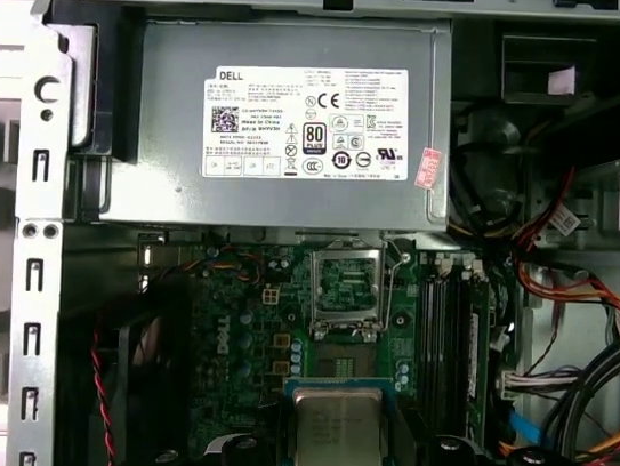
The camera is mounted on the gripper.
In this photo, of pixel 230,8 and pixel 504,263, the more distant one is pixel 504,263.
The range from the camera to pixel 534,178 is 12.4 inches.
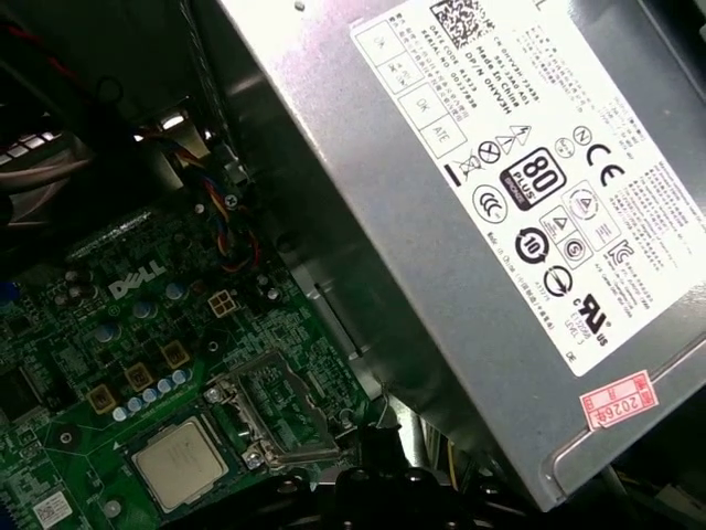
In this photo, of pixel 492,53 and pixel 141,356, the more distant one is pixel 141,356.
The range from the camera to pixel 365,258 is 3.6 inches.
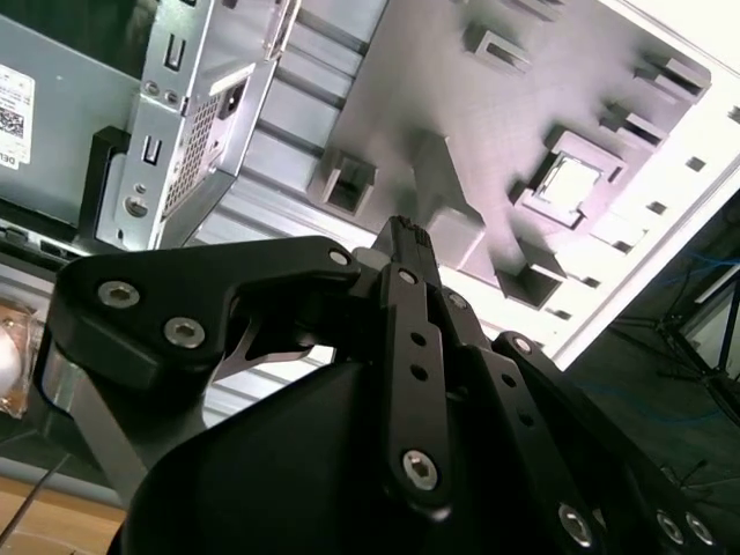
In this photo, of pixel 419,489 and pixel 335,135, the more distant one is pixel 335,135.
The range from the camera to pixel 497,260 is 15.2 inches.
